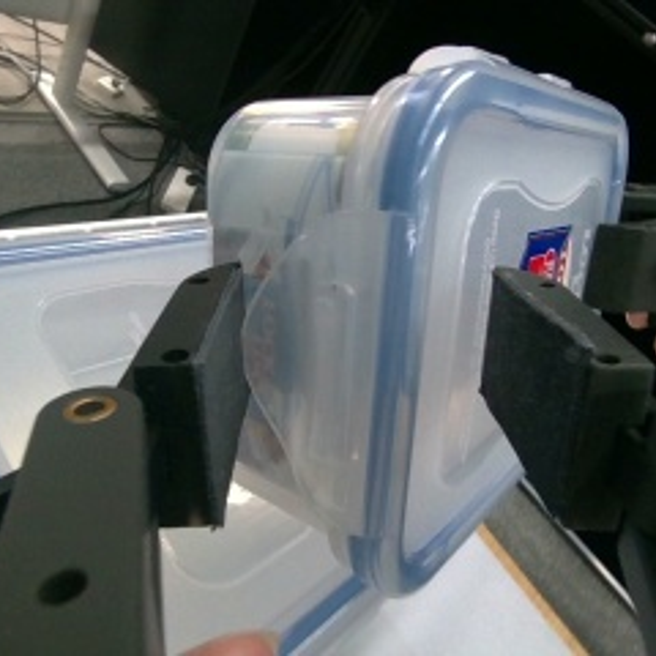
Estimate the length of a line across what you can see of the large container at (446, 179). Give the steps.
Real size ≈ 9.9 cm
Edge pixels: (293, 508), (465, 50)
Size in the image = √((465 - 293)² + (508 - 50)²) = 489 px
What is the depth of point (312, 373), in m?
0.12
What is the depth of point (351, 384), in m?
0.11
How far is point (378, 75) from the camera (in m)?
1.33
